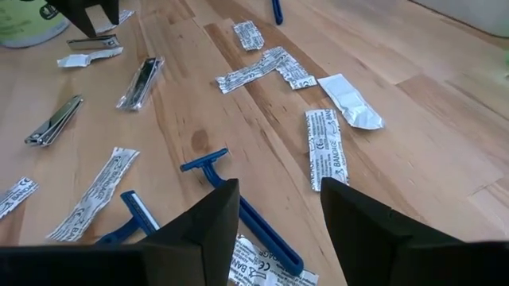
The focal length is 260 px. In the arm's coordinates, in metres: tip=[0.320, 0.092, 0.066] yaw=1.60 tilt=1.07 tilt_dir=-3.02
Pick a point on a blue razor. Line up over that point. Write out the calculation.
Blue razor: at (290, 260)
Spot straight below the gripper: (296, 248)
Offset right in the image ≈ -0.004 m
Offset up in the image ≈ -0.010 m
Image right, in the arm's axes = (cos(yaw), sin(yaw)) = (cos(1.60), sin(1.60)) = (-0.029, 1.000)
Image up, in the arm's axes = (-sin(yaw), cos(yaw)) = (-1.000, -0.029)
Move = offset right × image right + offset up × image up = -0.004 × (-0.029, 1.000) + (-0.010) × (-1.000, -0.029) = (0.010, -0.004) m
Target = tip + move = (0.320, 0.092) + (0.010, -0.004) = (0.330, 0.088) m
Length of the move = √(0.010² + (-0.004)²) = 0.011 m
Already lined up (within 0.02 m)? 0.011 < 0.02, so yes
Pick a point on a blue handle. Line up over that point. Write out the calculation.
Blue handle: at (280, 22)
Spot straight below the gripper: (296, 248)
Offset right in the image ≈ 0.006 m, ignoring height (the point only appears left of the landing spot because of the viewpoint)
Offset up in the image ≈ 0.307 m
Image right, in the arm's axes = (cos(yaw), sin(yaw)) = (cos(1.60), sin(1.60)) = (-0.029, 1.000)
Image up, in the arm's axes = (-sin(yaw), cos(yaw)) = (-1.000, -0.029)
Move = offset right × image right + offset up × image up = 0.006 × (-0.029, 1.000) + 0.307 × (-1.000, -0.029) = (-0.307, -0.003) m
Target = tip + move = (0.320, 0.092) + (-0.307, -0.003) = (0.013, 0.089) m
Length of the move = √((-0.307)² + (-0.003)²) = 0.307 m
Already lined up (within 0.02 m)? 0.307 ≥ 0.02, so no
